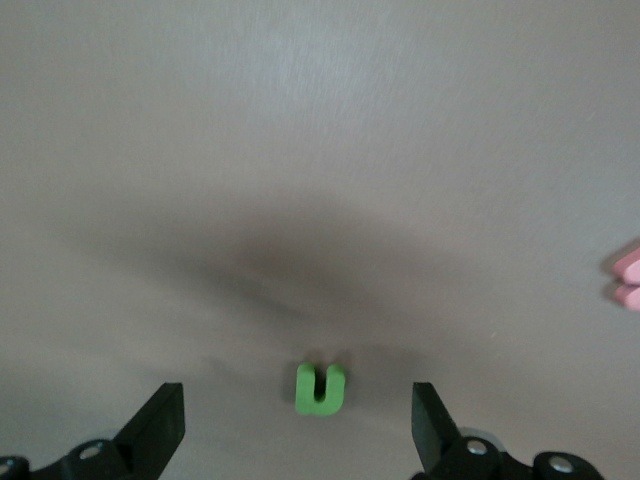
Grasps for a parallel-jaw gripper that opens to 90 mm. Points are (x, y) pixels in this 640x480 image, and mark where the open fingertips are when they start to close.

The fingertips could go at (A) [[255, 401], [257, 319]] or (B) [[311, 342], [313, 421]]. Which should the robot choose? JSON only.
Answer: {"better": "B", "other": "misses"}

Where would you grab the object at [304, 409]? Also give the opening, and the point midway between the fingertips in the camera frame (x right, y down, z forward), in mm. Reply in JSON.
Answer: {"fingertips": [[274, 381], [364, 384]], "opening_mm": 44, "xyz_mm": [-2, 69, 191]}

